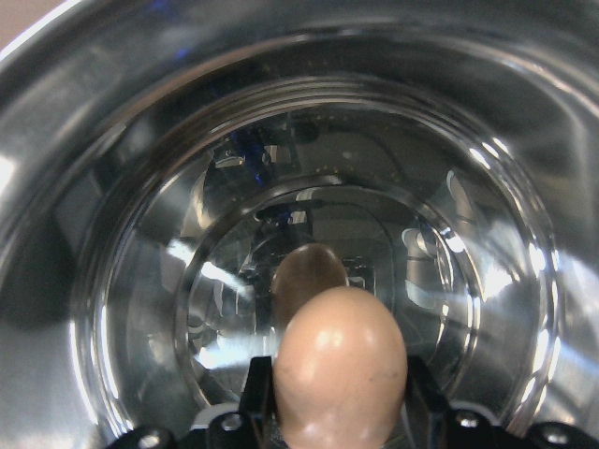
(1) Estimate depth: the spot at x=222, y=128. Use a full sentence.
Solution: The camera is separated from the spot at x=222, y=128 by 14.6 centimetres.
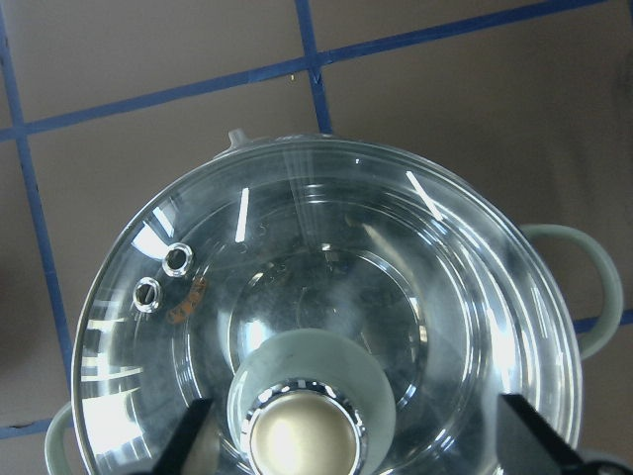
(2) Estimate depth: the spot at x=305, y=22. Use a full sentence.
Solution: The camera is separated from the spot at x=305, y=22 by 34.7 centimetres.
